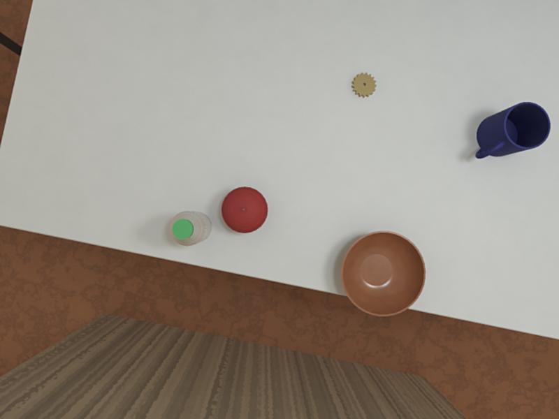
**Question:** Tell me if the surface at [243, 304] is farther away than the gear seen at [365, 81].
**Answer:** yes

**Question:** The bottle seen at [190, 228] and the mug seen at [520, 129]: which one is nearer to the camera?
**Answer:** Of the mug seen at [520, 129] and the bottle seen at [190, 228], the one nearer the lens is the bottle.

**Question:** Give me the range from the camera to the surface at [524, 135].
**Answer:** From the viewpoint of this photo, the surface at [524, 135] is 31.3 inches away.

